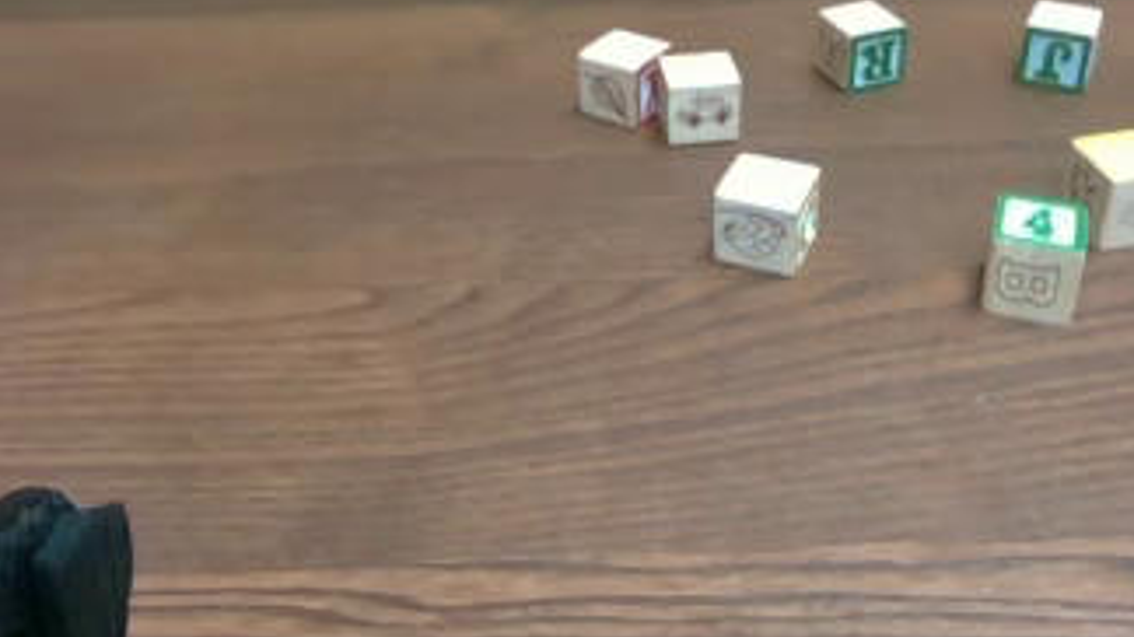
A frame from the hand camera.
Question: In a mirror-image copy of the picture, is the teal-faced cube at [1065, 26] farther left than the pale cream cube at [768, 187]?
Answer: yes

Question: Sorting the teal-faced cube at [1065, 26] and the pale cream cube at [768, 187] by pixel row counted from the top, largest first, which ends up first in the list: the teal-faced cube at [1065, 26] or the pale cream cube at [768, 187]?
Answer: the pale cream cube

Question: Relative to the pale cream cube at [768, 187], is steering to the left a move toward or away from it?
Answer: away from

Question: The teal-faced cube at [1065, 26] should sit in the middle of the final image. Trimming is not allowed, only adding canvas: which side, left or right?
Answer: right

